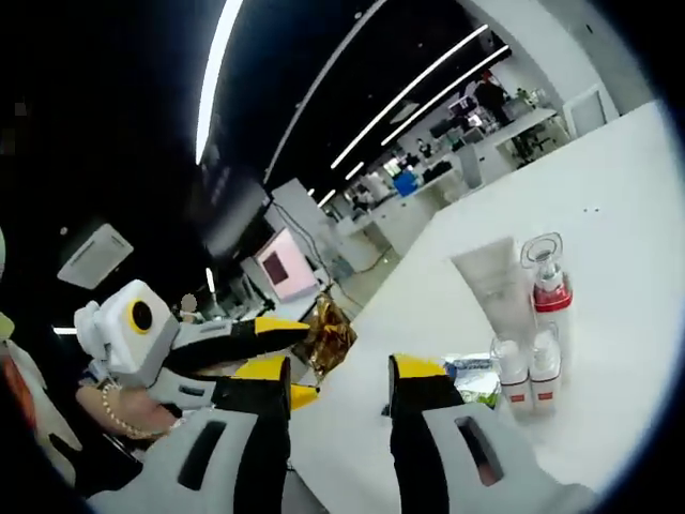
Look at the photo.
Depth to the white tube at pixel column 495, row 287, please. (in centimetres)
~15.4 centimetres
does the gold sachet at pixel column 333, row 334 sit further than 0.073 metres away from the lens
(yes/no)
yes
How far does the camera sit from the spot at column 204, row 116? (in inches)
~58.3 inches
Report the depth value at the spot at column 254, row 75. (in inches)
~68.6 inches
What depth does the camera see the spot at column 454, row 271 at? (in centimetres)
~52.3 centimetres
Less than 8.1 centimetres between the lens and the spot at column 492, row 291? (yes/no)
no
